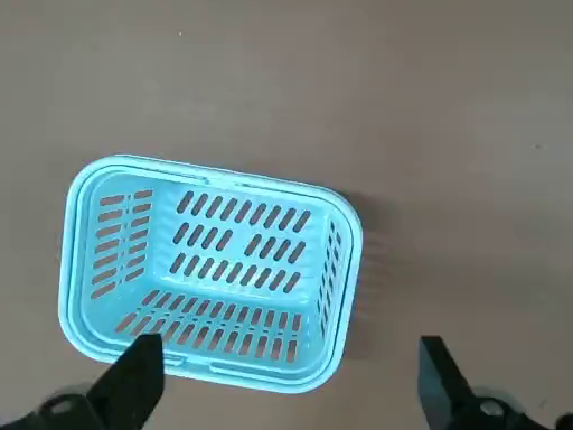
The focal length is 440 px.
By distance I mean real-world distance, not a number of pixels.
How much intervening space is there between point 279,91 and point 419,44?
207 millimetres

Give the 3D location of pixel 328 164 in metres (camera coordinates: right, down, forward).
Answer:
(0.061, -0.074, 0.626)

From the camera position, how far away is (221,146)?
2.090 ft

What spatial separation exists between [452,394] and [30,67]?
2.388ft

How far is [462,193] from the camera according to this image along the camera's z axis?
0.61 m

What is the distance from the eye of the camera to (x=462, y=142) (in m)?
0.60

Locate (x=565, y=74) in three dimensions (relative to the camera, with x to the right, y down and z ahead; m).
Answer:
(0.392, -0.197, 0.574)

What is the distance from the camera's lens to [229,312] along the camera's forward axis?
24.59 inches

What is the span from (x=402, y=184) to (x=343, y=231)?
0.19m

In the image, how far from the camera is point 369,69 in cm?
60.0

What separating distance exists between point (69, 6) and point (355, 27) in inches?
16.03

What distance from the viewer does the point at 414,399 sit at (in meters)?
0.67

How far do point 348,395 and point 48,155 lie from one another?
583 millimetres

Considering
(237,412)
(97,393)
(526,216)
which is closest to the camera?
(97,393)

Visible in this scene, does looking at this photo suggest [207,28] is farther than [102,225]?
Yes

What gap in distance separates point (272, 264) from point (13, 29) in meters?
0.50

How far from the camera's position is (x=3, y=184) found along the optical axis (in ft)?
2.22

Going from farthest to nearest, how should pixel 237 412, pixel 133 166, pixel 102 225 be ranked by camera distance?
pixel 237 412
pixel 102 225
pixel 133 166

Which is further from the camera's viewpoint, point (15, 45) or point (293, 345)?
point (15, 45)

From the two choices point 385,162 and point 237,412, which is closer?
point 385,162

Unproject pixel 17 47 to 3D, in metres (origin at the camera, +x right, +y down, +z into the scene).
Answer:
(-0.388, -0.243, 0.644)

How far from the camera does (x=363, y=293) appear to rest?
650 millimetres

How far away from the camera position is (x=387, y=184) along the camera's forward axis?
622mm
